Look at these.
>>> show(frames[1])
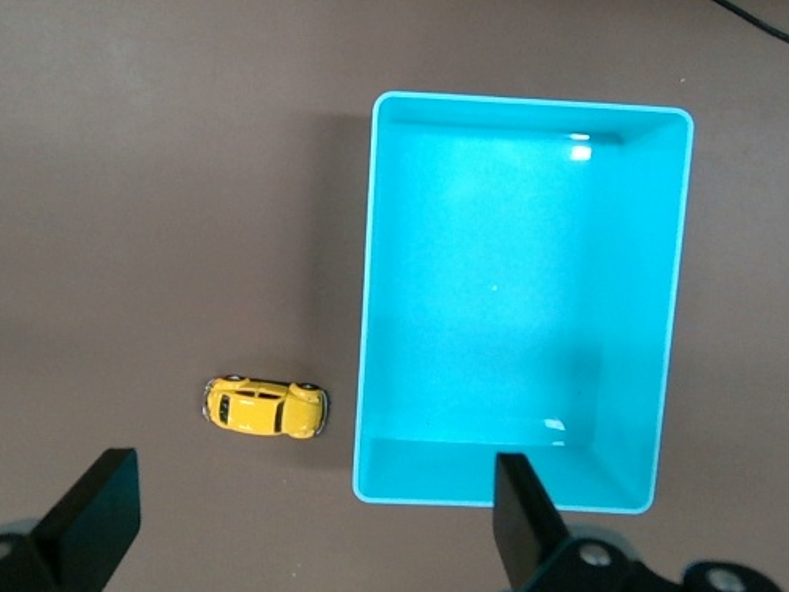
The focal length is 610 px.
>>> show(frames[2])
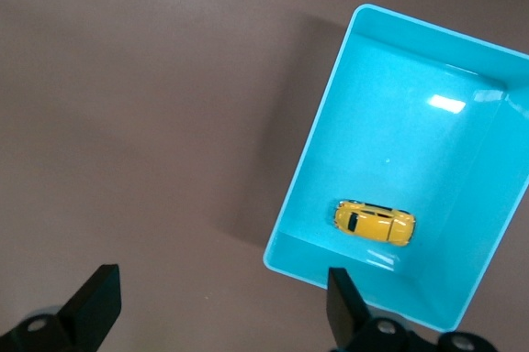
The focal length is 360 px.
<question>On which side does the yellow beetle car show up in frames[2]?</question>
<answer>Right.</answer>
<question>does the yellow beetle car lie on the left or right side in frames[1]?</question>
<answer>Left.</answer>
